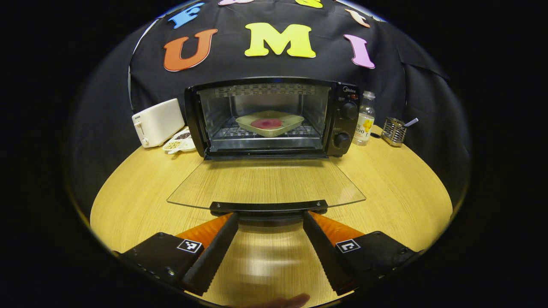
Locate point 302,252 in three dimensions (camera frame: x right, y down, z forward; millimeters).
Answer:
(37, 134, 126)

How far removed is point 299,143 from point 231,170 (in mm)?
155

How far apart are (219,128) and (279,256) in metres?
0.325

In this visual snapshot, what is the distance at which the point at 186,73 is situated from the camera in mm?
431

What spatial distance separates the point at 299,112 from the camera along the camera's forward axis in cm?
43.4

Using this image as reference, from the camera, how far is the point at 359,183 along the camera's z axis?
22.5 centimetres

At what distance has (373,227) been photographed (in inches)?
5.51

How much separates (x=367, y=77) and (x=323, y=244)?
2.732 ft

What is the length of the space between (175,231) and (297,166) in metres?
0.269

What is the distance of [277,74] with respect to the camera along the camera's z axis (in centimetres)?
50.7

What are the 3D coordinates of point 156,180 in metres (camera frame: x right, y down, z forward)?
(-0.268, 0.064, 0.228)

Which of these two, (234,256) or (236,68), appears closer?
(234,256)

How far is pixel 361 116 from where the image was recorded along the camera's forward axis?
302 millimetres

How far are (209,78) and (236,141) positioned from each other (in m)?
0.461

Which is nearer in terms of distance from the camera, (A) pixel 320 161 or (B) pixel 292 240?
(B) pixel 292 240

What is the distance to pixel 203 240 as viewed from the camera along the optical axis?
77mm

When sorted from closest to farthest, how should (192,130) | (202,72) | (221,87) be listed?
(221,87) → (192,130) → (202,72)

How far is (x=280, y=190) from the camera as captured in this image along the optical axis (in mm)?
224

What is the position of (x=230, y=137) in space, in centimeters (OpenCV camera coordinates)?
(-9.6, -5.1, 30.1)

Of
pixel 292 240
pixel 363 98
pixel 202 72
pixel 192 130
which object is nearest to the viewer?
pixel 292 240

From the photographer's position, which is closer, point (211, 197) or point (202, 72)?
point (211, 197)

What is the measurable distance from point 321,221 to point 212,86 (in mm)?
268

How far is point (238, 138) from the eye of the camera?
29.8cm
